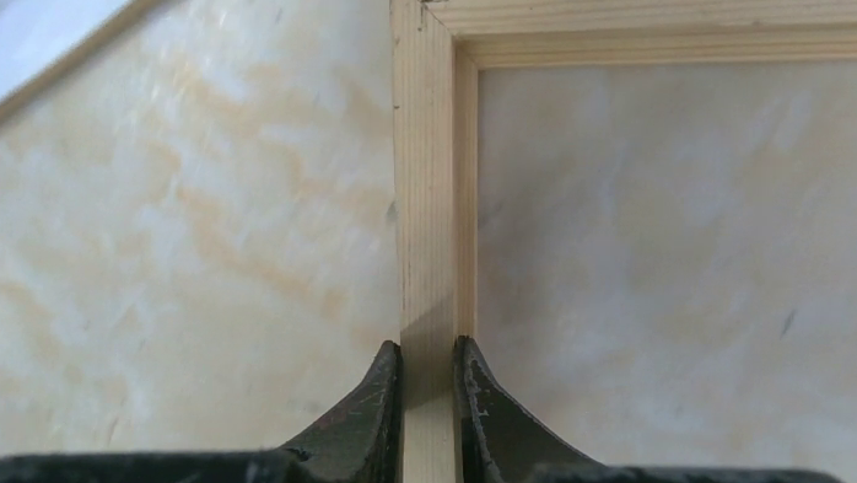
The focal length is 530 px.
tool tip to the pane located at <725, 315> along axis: 0.8 centimeters
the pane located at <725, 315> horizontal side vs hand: Right
